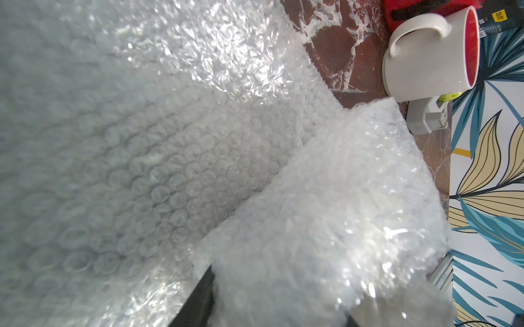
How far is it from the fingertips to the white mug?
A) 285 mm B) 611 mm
A
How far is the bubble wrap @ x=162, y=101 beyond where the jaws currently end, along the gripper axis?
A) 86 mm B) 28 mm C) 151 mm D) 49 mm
D
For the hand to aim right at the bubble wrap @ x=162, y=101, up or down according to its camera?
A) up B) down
A
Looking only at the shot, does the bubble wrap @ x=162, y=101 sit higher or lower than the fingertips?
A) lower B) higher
B
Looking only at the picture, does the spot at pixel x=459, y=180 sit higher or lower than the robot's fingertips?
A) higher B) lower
A
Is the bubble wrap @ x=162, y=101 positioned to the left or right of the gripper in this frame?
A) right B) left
B
